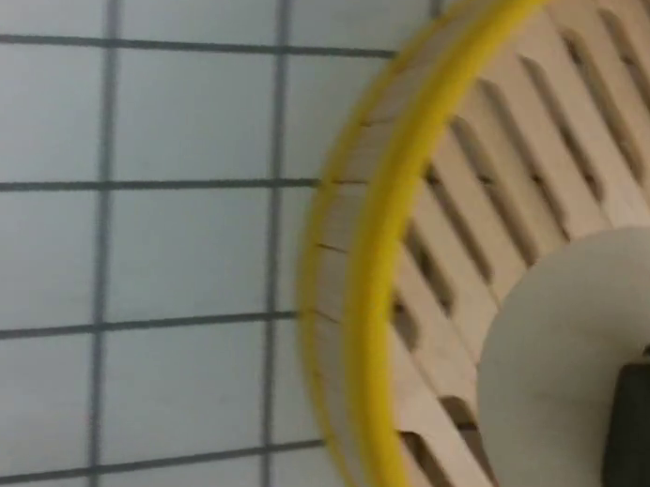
Q1. depth of the surface at (387,459)
A1. 192 millimeters

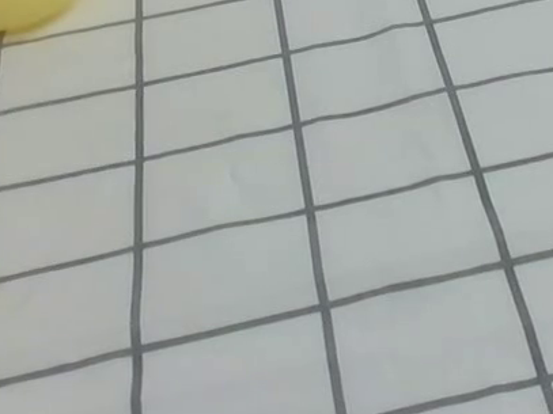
Q2. depth of the surface at (284,364)
A2. 308 millimeters

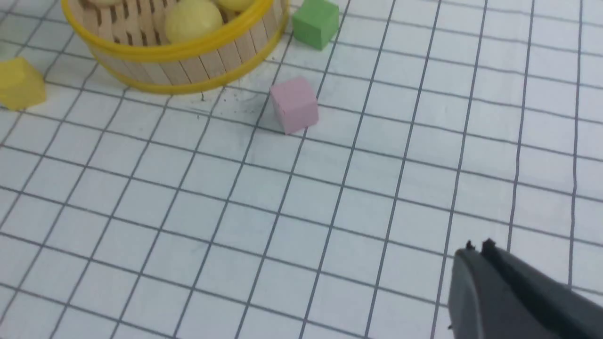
Q3. depth of the surface at (237,305)
A3. 349 millimeters

